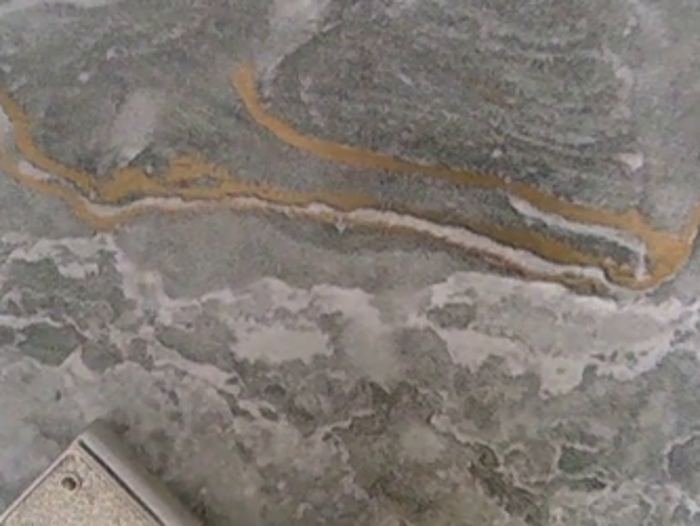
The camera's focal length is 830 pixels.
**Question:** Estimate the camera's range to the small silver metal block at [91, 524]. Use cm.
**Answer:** 9.7

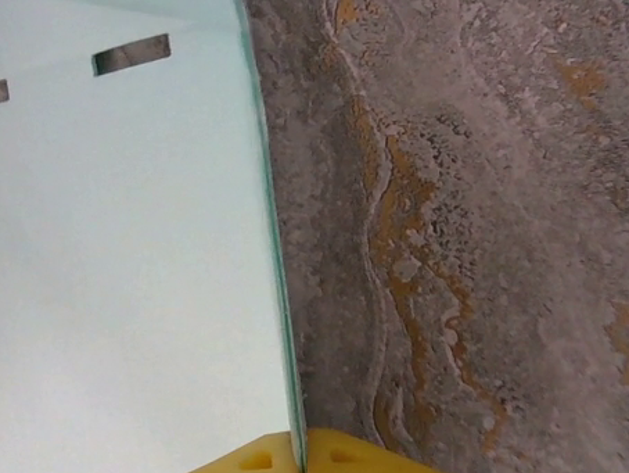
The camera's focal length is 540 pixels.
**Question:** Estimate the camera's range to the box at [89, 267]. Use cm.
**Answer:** 13.2

